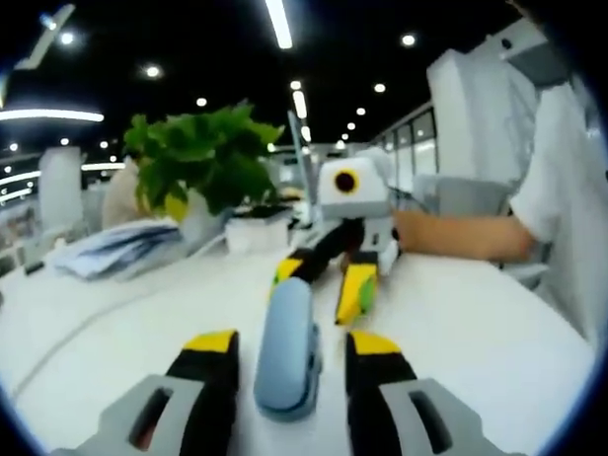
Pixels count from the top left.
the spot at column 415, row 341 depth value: 117 millimeters
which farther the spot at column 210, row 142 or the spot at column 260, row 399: The spot at column 210, row 142
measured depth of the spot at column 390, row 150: 5250 millimeters
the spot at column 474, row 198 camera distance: 453 millimeters
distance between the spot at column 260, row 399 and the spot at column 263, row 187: 299 millimeters
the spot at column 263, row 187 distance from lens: 325 millimeters
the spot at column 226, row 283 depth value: 221 millimeters
